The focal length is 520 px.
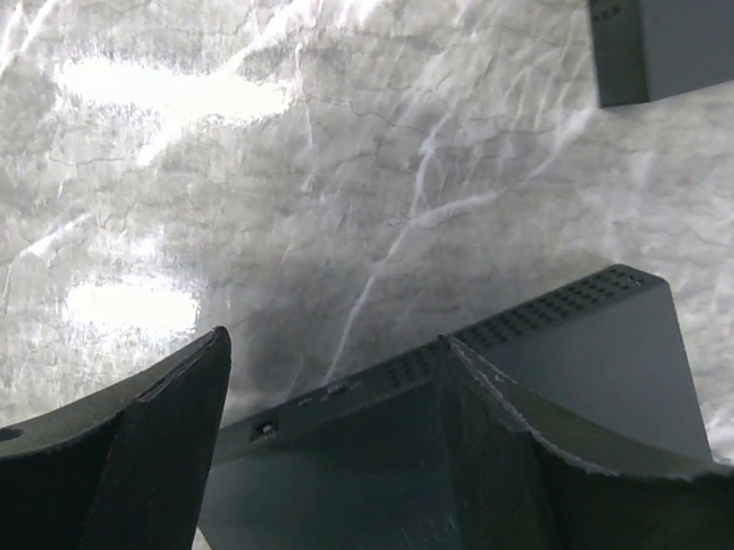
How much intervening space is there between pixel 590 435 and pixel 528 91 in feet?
0.37

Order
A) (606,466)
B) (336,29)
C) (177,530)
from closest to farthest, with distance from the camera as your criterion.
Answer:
(606,466)
(177,530)
(336,29)

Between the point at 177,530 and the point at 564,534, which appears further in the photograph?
the point at 177,530

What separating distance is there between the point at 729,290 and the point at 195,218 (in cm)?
18.4

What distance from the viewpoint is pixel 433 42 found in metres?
0.15

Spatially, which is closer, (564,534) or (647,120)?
(564,534)

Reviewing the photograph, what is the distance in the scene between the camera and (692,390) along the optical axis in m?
0.16

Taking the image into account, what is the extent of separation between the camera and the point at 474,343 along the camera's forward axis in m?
0.16

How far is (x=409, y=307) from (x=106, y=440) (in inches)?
4.36

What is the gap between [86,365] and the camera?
164 mm

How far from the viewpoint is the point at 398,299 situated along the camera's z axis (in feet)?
0.56

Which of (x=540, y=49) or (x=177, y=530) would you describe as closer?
(x=177, y=530)

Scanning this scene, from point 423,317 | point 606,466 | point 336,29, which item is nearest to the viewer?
point 606,466

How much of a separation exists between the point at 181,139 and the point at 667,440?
0.581ft

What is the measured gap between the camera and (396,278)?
0.555 ft

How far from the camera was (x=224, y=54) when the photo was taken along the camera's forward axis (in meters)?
0.15

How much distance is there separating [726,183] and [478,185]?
8.5cm

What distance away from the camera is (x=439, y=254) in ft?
0.55

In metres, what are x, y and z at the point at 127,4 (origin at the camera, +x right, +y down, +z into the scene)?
(-0.066, -0.075, 0.141)

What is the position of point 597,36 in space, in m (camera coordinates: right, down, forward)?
(0.068, -0.071, 0.155)

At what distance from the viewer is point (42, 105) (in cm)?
14.4

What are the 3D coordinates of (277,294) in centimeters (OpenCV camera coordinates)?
(-2.9, 0.6, 16.6)

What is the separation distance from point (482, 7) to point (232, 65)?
2.93 inches
